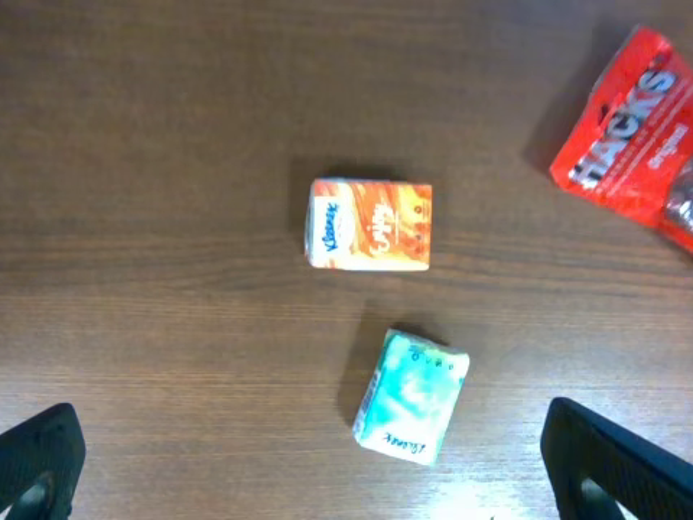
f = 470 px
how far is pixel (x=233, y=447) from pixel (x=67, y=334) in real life 5.1 inches
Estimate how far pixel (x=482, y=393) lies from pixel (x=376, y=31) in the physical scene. 10.2 inches
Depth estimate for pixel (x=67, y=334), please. 11.2 inches
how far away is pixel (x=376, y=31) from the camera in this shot 12.4 inches
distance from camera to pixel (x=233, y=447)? 12.0 inches
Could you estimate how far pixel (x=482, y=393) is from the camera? 13.2 inches
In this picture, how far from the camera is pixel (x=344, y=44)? 12.2 inches
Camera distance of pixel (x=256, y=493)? 12.1 inches
